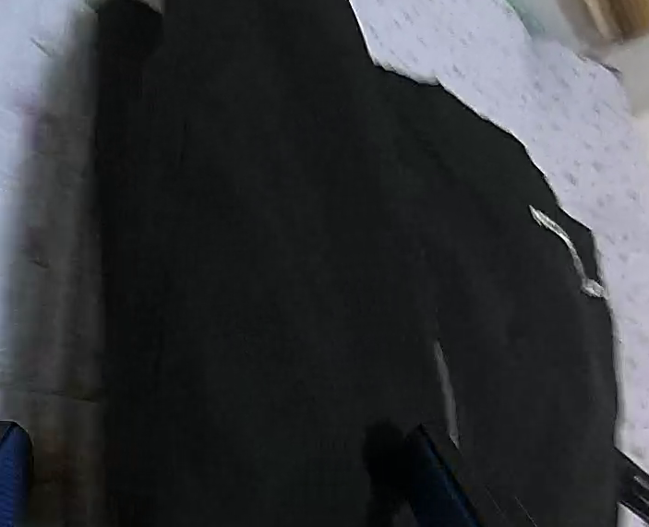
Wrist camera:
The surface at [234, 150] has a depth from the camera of 13.1 cm.
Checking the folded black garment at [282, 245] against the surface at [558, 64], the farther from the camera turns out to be the surface at [558, 64].
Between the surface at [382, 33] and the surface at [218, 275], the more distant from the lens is the surface at [382, 33].
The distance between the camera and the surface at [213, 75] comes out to 13.8 cm.
